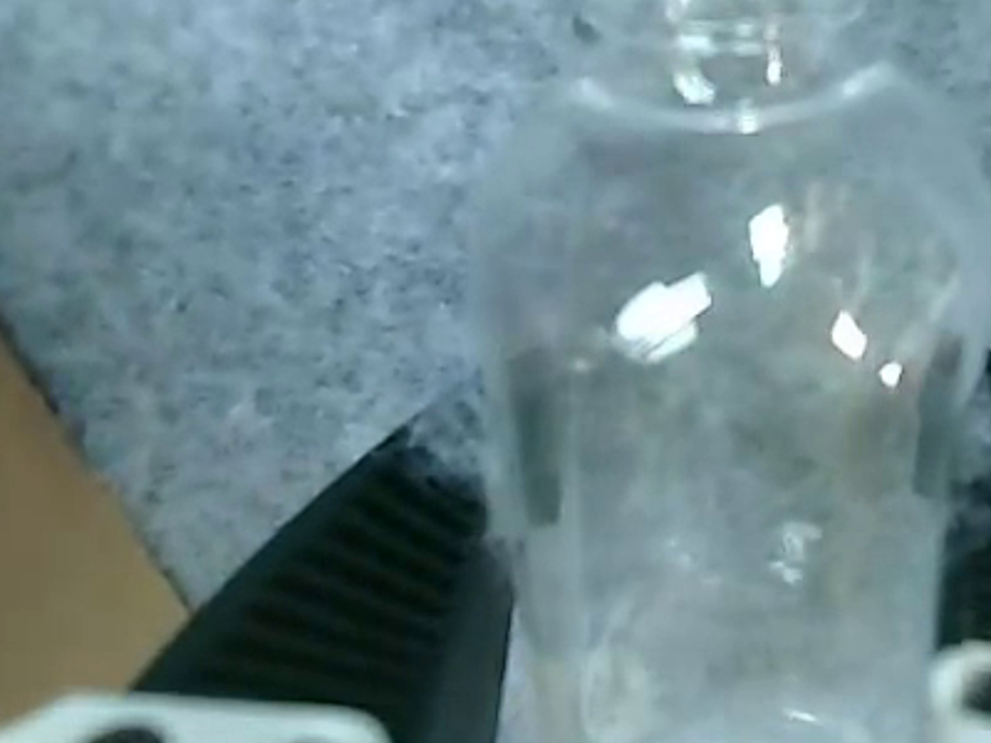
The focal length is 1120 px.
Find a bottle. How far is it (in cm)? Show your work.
Position in the image: (734, 229)
Opposite edges: (479, 315), (984, 315)
Size in the image = 984 − 479 = 505 px
Actual size ≈ 5.3 cm
Depth = focal length × actual size / size in the image = 1120 × 5.3 / 505 = 11.8 cm
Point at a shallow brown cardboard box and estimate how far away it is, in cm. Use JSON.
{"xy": [8, 588], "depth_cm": 10.3}
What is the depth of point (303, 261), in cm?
11.6
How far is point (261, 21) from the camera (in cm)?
9.9
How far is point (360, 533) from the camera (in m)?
0.101
